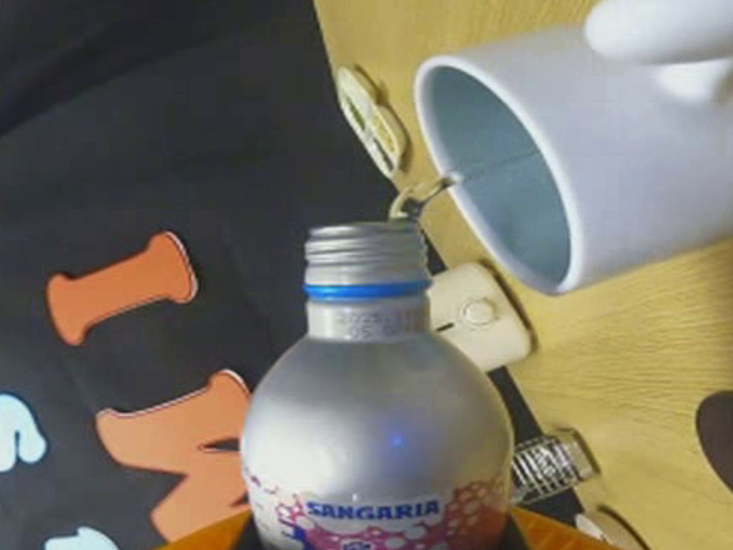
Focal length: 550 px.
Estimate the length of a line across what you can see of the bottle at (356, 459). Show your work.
Actual size ≈ 5.3 cm
Opposite edges: (242, 459), (509, 459)
Size in the image = 509 - 242 = 267 px
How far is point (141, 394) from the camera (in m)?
0.886
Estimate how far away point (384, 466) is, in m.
0.093
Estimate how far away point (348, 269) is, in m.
0.103
